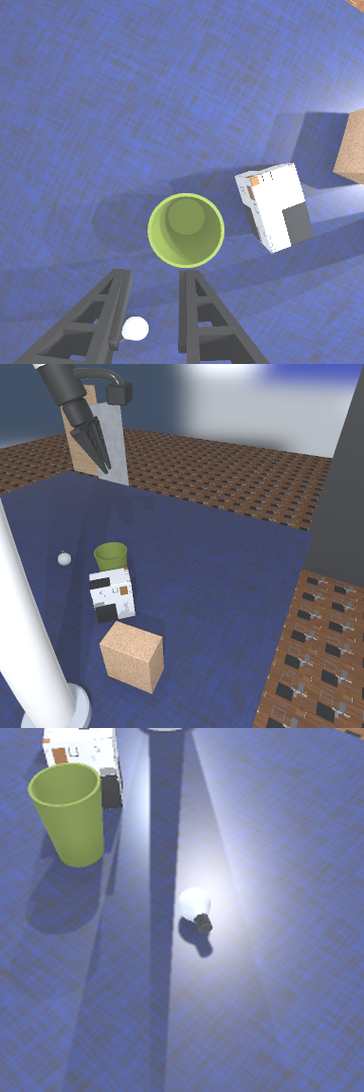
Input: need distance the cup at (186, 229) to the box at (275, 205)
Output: Approximately 5.0 inches.
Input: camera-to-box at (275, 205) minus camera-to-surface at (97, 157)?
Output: Approximately -3.7 inches.
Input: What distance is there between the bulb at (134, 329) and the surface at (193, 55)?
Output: Approximately 13.3 inches.
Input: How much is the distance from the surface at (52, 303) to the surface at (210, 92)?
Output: Approximately 13.4 inches.
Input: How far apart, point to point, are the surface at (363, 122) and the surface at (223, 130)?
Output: Approximately 6.5 inches.
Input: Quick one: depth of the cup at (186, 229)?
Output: Approximately 14.6 inches.
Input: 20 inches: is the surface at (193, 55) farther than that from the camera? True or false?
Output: False.
